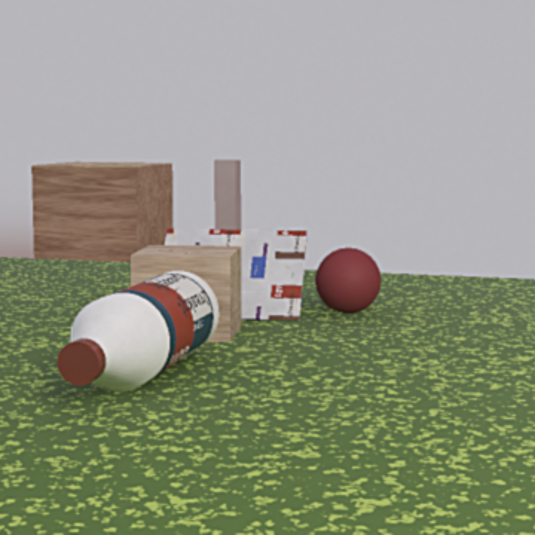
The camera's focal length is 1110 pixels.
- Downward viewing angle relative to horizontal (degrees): 8
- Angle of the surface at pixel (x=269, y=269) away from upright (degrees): 35
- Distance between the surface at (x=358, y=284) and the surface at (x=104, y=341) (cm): 39.7
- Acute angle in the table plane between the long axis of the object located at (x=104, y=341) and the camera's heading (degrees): 14
